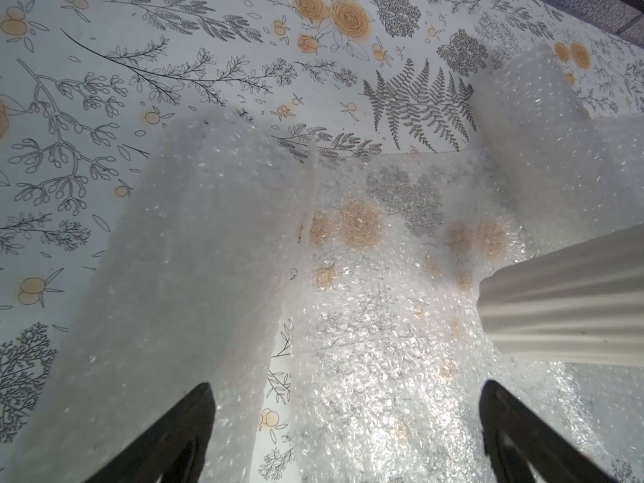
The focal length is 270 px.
Checking: how far is the surface at (258, 21) from the vase at (605, 300)? -> 31 cm
How far off is the surface at (55, 466) from the surface at (43, 20)? -> 25 cm
does the vase at (605, 300) sit closer to the lens than the surface at (386, 38) does
True or false? -> true
